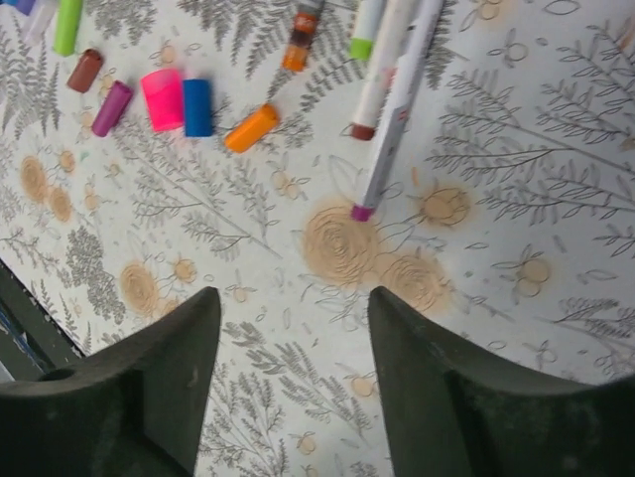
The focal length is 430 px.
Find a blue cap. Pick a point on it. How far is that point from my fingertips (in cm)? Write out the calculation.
Where the fingertips would meet: pixel (293, 296), depth ≈ 14.9 cm
Blue cap: pixel (196, 86), depth ≈ 23.3 cm
Ahead = object depth - fingertip depth = 23.3 - 14.9 = 8.4 cm
Right of the fingertips ≈ -5.3 cm
Down from the fingertips ≈ -10.3 cm
Straight-line distance = sqrt(ahead^2 + right^2 + down^2) = sqrt(8.4^2 + (-5.3)^2 + (-10.3)^2) = 14.3 cm
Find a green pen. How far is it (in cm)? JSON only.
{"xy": [67, 42], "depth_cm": 29.1}
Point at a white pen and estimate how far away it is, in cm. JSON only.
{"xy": [422, 30], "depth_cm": 17.2}
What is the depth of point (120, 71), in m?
0.28
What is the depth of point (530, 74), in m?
0.16
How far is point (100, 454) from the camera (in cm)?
6.1
